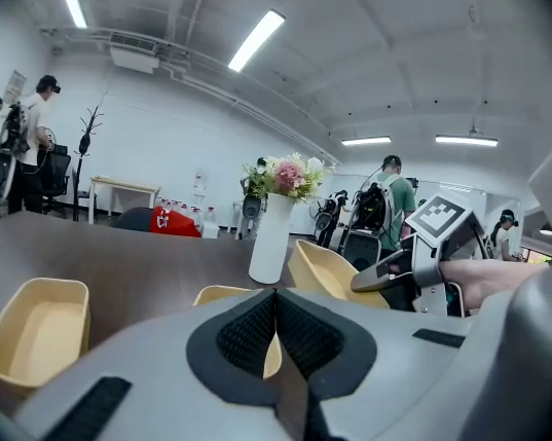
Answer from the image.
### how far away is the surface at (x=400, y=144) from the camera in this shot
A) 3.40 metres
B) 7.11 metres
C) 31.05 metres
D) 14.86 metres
A

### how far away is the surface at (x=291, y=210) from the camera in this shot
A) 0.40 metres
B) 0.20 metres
A

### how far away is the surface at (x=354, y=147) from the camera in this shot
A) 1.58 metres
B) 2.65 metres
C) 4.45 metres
C

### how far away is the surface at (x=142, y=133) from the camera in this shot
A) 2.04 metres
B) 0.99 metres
A

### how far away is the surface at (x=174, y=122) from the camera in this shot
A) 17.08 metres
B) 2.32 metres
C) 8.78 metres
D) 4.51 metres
B

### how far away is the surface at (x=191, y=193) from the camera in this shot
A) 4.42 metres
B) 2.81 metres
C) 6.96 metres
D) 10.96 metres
B

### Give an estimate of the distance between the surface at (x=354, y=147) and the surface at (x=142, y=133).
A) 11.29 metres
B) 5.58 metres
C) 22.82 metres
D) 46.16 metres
B

